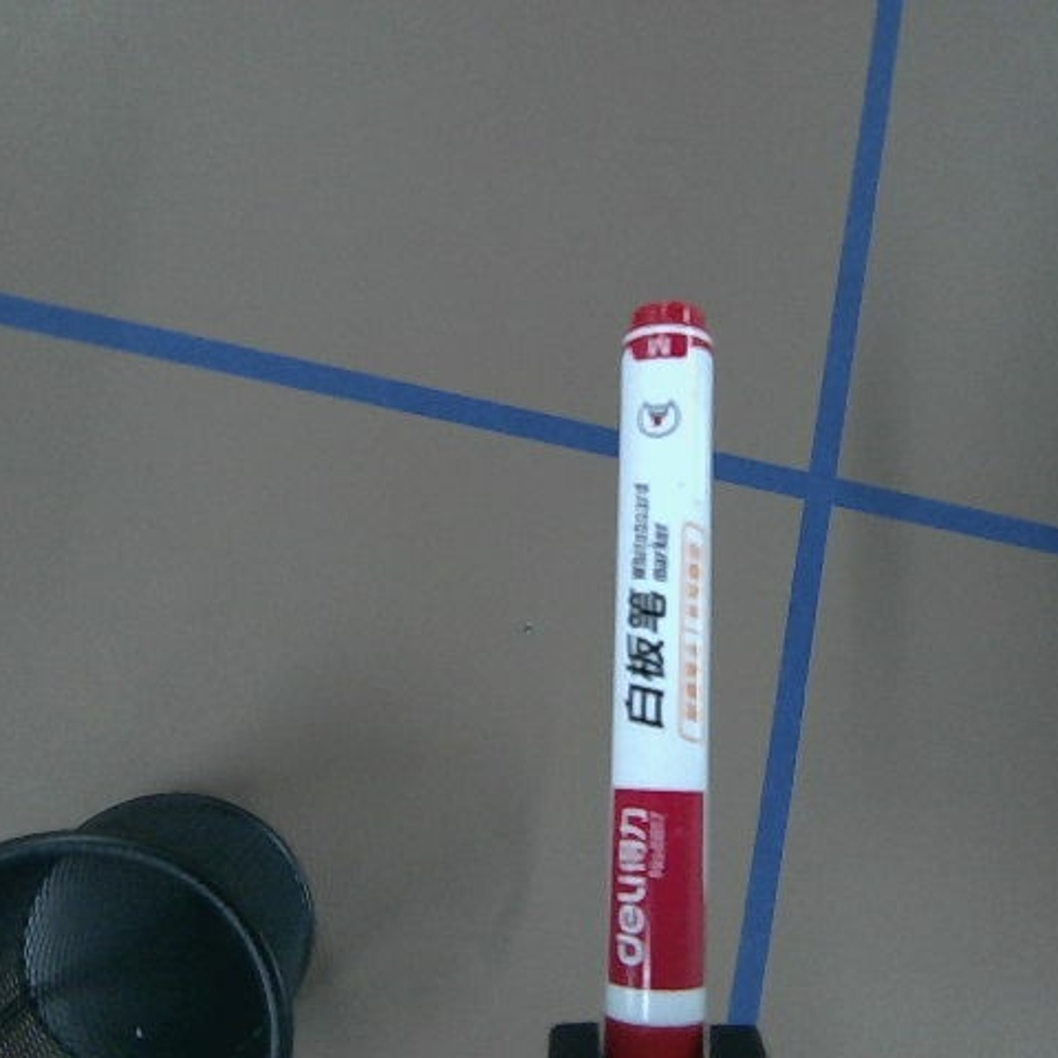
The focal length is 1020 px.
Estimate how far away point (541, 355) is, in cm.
35.3
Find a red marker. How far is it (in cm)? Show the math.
Location: (655, 1001)
Edge pixels: (615, 679), (705, 680)
Span in pixels = sqrt((705 - 615)^2 + (680 - 679)^2) = 90 px
True span: about 1.4 cm
Depth = focal length * true span / span in pixels = 1020 * 1.4 / 90 = 15.9 cm
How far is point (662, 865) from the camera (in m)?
0.152
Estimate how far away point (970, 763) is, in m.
0.365
